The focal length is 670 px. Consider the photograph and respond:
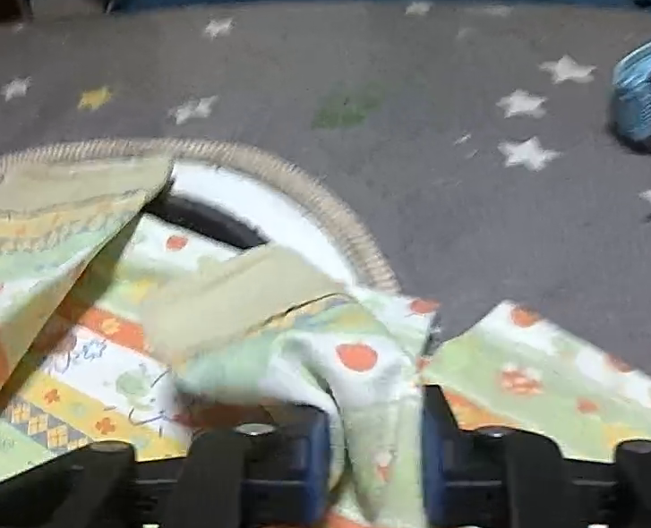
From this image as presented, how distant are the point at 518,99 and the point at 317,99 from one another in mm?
108

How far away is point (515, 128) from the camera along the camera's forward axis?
1.030ft

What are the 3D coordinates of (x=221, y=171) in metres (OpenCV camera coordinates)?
(-0.050, -0.044, 0.317)

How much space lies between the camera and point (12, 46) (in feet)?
1.604

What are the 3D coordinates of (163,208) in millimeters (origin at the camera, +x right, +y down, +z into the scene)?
(-76, -26, 304)

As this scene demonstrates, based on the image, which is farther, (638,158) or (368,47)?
(368,47)

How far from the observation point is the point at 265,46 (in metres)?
0.415

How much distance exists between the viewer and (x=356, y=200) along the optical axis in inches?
11.25

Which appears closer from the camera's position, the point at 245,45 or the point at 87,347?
the point at 87,347

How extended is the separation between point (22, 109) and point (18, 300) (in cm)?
22.0

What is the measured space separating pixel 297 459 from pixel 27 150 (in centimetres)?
32.2

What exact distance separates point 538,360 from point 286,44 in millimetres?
293

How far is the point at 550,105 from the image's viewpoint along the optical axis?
32.7 centimetres

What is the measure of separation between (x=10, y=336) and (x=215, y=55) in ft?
0.835

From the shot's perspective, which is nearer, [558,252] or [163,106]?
[558,252]

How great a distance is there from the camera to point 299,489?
0.092 metres

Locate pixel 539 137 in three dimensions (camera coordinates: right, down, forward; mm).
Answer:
(103, -61, 306)

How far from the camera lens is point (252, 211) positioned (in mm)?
291

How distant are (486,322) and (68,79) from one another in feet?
1.118

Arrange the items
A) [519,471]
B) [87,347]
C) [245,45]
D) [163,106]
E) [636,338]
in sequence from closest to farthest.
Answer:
[519,471]
[636,338]
[87,347]
[163,106]
[245,45]

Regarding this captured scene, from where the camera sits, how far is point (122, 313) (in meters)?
0.249

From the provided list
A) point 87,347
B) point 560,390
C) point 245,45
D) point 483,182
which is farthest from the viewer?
point 245,45

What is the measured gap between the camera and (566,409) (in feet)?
0.606
